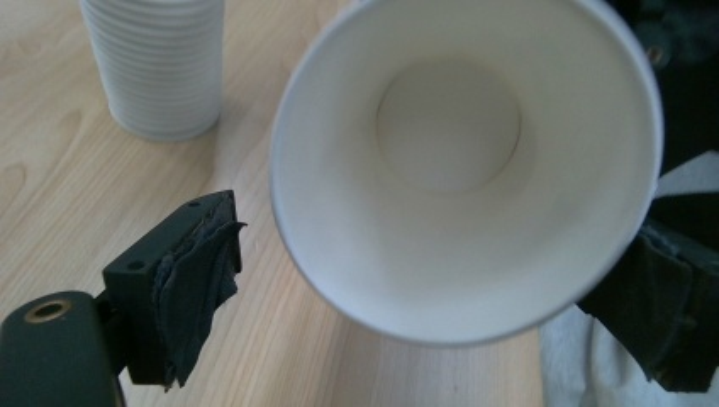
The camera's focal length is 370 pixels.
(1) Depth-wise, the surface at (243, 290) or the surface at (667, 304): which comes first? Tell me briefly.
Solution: The surface at (667, 304).
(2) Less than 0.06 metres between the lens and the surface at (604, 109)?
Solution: no
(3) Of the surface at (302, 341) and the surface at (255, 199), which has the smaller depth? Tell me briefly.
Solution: the surface at (302, 341)
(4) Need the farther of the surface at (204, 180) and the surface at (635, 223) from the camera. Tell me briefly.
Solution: It would be the surface at (204, 180).
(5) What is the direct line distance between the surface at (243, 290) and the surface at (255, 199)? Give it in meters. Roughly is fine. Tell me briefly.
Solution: Roughly 0.06 metres.
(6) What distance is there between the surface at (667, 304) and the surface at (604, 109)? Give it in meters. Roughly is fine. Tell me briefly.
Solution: About 0.04 metres.
